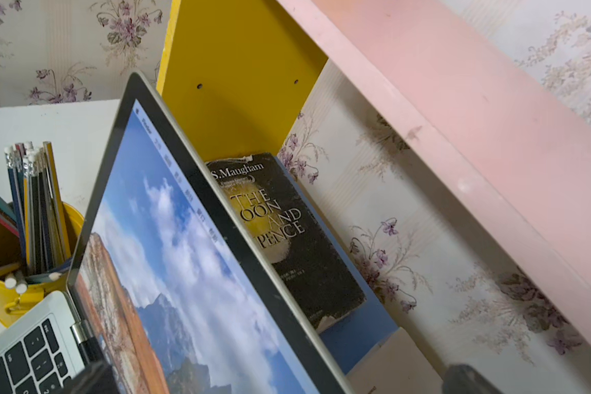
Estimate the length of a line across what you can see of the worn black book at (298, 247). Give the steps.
True size ≈ 21.5 cm
Endpoints: (237, 158), (345, 315)
Apparent size = √((345 − 237)² + (315 − 158)²) = 191 px
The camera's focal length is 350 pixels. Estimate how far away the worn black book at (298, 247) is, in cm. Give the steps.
Distance from the camera = focal length × true size / apparent size = 350 × 21.5 / 191 = 39.4 cm
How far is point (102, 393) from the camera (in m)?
0.10
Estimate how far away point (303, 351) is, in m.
0.13
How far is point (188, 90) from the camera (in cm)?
31.9
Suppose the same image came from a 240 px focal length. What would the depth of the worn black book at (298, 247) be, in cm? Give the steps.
Distance from the camera = focal length × true size / apparent size = 240 × 21.5 / 191 = 27.0 cm
